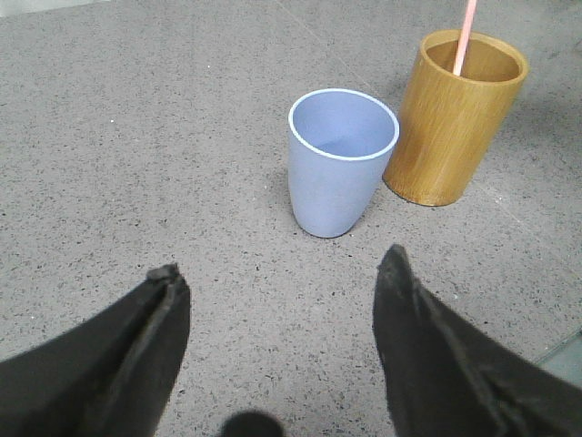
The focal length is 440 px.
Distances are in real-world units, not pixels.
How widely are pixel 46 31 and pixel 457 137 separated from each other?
51.1 cm

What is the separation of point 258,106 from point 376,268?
9.16 inches

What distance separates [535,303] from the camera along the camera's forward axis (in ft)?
1.151

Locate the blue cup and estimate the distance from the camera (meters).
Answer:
(336, 174), 0.300 meters

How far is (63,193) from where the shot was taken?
0.390 meters

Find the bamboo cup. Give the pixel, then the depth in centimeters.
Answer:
(450,127), 34.6 centimeters

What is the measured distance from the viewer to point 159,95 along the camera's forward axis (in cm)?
49.4

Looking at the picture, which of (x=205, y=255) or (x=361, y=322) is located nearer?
(x=361, y=322)

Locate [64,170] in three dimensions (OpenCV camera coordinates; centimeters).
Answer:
(-20.7, -2.5, 40.8)

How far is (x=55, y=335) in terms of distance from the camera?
1.005ft

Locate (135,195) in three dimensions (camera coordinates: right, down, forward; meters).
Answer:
(-0.137, -0.003, 0.395)

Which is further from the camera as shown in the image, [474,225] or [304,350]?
[474,225]

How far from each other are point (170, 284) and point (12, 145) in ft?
1.337

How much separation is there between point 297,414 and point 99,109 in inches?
14.13

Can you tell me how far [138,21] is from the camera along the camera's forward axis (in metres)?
0.595

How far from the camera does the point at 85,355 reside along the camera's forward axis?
7.1cm

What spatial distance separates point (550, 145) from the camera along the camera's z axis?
1.593ft

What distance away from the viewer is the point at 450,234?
15.42 inches

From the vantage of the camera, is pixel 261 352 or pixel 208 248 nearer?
pixel 261 352
